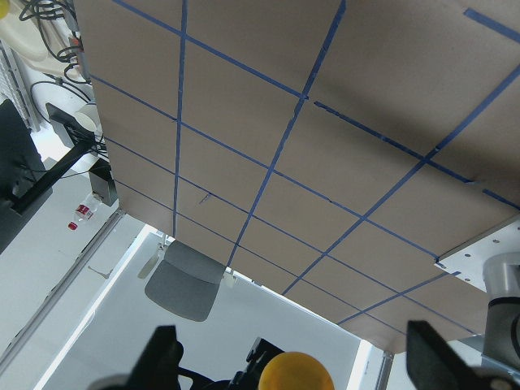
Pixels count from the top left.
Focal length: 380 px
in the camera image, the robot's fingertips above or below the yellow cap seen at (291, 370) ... Above.
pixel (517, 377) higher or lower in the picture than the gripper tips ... Lower.
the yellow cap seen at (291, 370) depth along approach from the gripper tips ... 6.8 cm.
